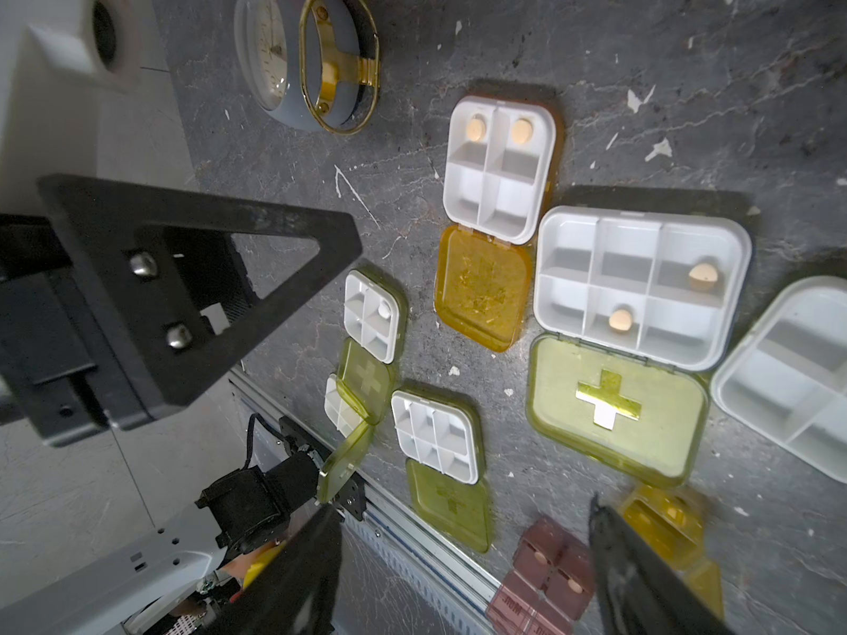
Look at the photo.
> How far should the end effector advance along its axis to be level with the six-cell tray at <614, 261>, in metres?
Looks like 0.110 metres.
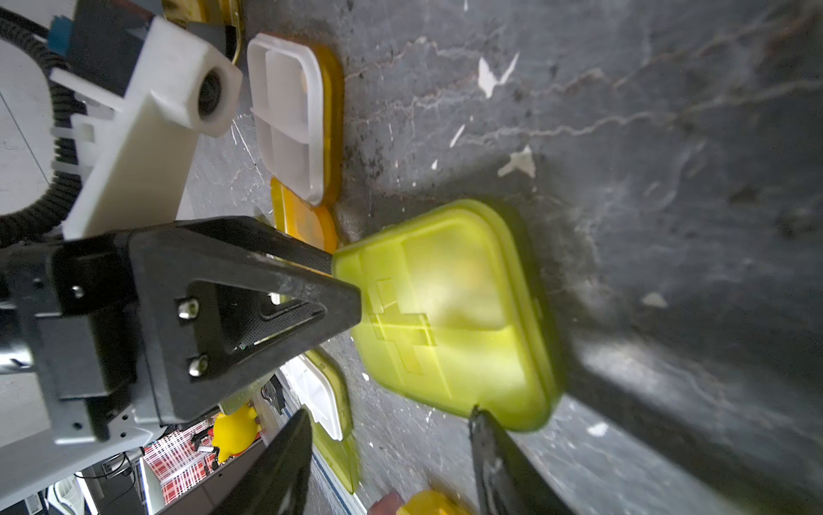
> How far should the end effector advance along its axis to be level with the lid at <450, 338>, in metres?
Looks like 0.018 metres.
